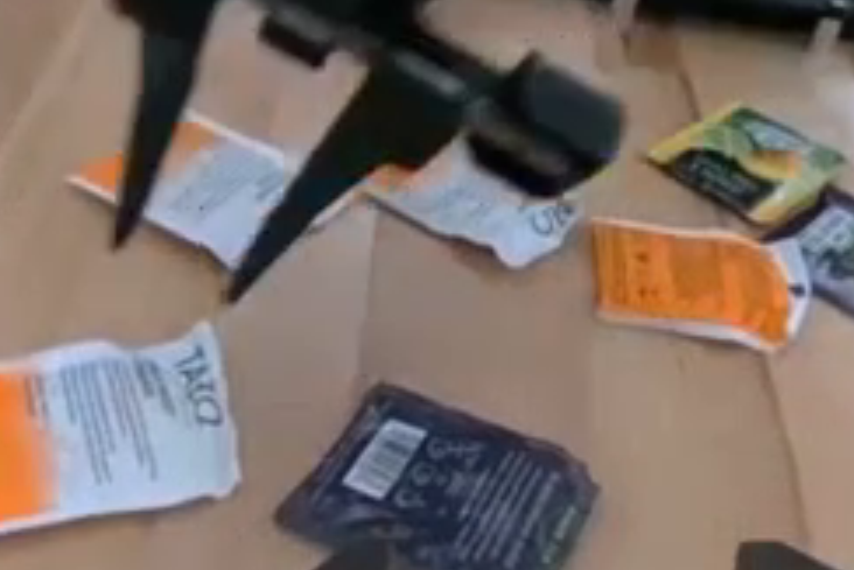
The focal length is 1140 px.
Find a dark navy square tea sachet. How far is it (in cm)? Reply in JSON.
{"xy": [428, 480], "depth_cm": 32.0}
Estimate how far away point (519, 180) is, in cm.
35.2
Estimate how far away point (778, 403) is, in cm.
37.8
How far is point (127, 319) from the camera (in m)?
0.357
